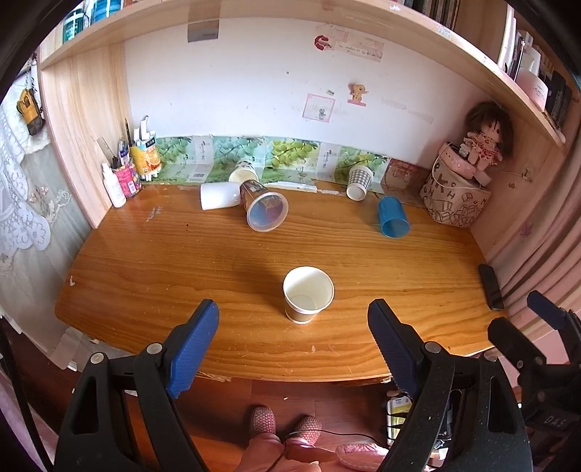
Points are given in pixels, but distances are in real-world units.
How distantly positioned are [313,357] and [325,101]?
56.4 centimetres

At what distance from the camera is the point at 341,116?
0.51 m

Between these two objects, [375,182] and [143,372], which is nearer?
[143,372]

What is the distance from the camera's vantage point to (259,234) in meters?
0.47

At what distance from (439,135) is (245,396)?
1.25 meters

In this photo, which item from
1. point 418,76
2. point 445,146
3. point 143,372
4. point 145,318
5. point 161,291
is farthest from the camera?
point 445,146

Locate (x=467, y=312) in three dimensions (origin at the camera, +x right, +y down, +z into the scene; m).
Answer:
(0.420, 0.166, 0.390)

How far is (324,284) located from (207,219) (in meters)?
0.30

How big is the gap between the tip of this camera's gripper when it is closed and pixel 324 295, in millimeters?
205

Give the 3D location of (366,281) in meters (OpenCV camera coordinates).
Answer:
(0.151, 0.077, 0.421)

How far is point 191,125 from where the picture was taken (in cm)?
52.0

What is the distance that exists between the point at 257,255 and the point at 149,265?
0.22 metres

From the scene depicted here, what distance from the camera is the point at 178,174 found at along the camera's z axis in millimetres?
577

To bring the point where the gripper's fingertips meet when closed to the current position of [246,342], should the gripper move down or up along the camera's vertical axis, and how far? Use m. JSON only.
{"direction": "down", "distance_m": 0.123}

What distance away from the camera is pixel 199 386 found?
2.684 ft

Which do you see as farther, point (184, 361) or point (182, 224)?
point (182, 224)

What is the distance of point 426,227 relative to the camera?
55.9 cm

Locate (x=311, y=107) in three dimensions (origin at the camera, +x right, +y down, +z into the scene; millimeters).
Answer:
(51, -345, 494)

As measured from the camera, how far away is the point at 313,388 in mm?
877

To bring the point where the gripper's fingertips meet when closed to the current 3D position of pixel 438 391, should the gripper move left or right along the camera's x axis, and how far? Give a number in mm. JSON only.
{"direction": "right", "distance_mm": 47}

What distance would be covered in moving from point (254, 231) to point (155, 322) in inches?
10.81

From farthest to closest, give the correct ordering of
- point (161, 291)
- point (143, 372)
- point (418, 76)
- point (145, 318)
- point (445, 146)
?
1. point (445, 146)
2. point (418, 76)
3. point (161, 291)
4. point (145, 318)
5. point (143, 372)

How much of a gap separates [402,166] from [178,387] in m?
0.73

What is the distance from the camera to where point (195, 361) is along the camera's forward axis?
0.262ft

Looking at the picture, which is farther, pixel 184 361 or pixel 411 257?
pixel 411 257

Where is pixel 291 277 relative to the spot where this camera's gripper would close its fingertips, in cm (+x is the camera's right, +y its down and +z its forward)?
(0.0, 1.5, 19.0)

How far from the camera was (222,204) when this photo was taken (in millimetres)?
484
